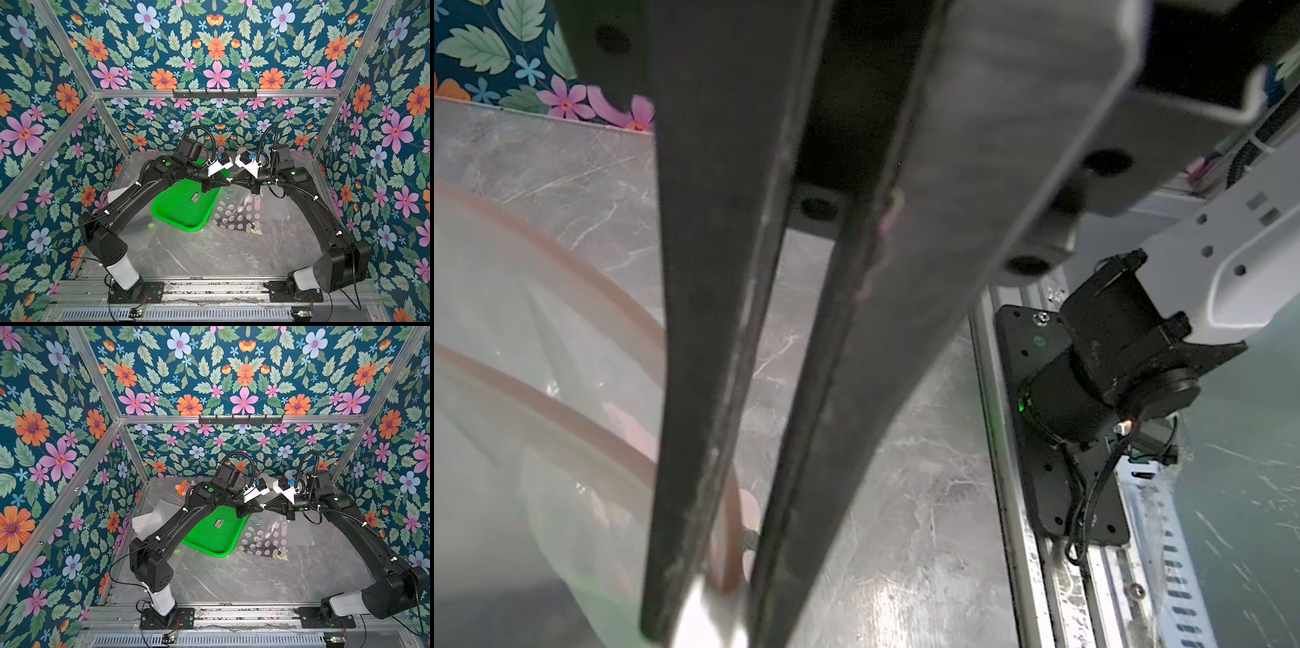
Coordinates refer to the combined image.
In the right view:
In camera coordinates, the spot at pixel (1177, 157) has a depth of 0.09 m.
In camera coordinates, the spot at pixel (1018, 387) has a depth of 0.52 m.
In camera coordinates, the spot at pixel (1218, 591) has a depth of 0.49 m.
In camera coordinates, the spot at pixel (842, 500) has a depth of 0.08 m.
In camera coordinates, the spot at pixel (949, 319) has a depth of 0.07 m.
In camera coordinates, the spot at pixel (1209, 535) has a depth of 0.52 m.
